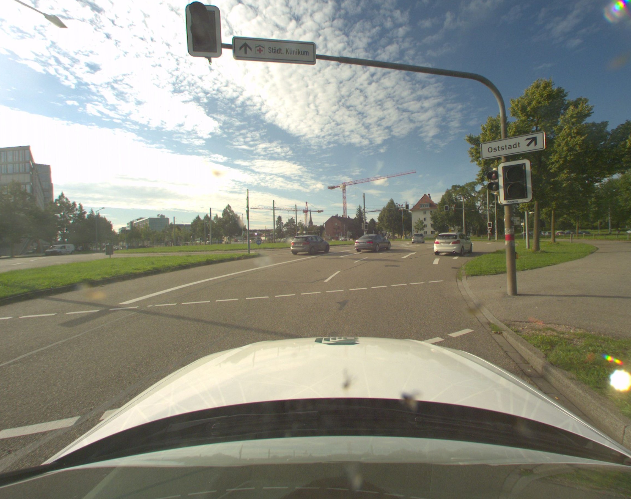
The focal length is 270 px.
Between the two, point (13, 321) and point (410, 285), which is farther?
point (410, 285)

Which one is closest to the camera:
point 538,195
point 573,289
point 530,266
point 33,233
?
point 573,289

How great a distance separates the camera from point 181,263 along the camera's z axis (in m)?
13.9

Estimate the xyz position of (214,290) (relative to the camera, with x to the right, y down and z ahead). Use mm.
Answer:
(-2832, 1145, 7895)

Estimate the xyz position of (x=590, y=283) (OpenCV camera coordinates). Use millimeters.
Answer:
(7284, 901, 6617)

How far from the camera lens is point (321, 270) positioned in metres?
11.6

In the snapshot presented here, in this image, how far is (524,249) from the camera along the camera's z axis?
18.3m

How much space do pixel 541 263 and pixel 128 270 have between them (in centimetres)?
1691

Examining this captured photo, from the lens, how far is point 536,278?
7771 millimetres

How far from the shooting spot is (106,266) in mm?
13350

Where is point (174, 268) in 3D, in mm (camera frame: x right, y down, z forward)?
(-6547, 860, 13080)

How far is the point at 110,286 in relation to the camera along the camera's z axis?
914 cm

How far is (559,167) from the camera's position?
13.9 metres

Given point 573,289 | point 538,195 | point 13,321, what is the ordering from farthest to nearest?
point 538,195 > point 573,289 > point 13,321

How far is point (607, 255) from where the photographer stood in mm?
12018

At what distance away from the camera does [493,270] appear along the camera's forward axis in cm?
951

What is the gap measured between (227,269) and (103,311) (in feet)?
22.0

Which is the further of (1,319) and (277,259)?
(277,259)

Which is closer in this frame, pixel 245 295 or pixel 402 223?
pixel 245 295

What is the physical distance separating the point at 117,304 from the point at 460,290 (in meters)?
8.49

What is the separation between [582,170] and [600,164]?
3.09m

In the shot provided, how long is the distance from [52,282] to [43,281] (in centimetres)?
45

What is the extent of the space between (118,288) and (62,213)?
218ft
